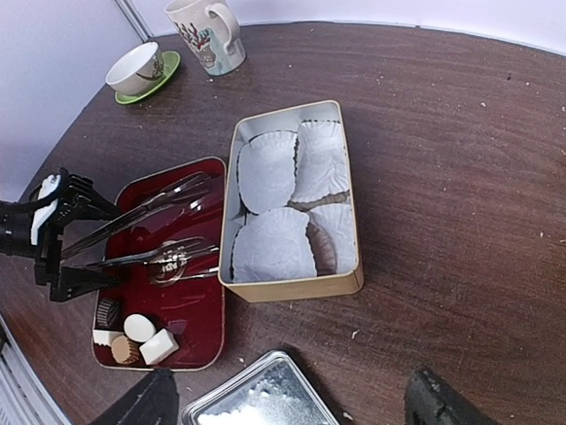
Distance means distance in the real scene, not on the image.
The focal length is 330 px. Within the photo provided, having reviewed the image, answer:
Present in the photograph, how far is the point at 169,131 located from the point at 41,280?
0.28m

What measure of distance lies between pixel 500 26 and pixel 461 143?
264mm

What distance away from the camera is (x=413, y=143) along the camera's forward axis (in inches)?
13.02

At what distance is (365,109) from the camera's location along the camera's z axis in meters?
0.38

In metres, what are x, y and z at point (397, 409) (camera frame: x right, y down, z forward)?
(0.088, 0.153, 0.214)

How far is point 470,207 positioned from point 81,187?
36.0 cm

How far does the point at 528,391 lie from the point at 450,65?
389 millimetres

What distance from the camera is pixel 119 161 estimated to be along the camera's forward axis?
480 mm

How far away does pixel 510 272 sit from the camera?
23.5cm

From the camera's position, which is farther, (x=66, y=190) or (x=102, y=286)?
(x=102, y=286)

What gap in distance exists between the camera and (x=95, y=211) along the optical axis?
0.35 m

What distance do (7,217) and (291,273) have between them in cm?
30.0

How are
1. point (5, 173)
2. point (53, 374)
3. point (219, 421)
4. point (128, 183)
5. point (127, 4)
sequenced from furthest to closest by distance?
1. point (127, 4)
2. point (5, 173)
3. point (128, 183)
4. point (53, 374)
5. point (219, 421)

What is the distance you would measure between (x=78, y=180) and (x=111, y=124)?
0.35 m

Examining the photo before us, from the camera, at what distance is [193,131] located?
452 millimetres

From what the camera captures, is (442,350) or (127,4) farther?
(127,4)

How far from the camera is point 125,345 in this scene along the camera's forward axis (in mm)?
287

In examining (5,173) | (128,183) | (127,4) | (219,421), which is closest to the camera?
(219,421)

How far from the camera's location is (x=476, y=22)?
395mm

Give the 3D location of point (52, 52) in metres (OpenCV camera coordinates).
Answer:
(-0.530, -0.367, 0.566)

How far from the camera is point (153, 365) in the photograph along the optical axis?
28.2cm

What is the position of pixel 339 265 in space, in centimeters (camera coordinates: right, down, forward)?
(5.0, 4.6, 28.5)
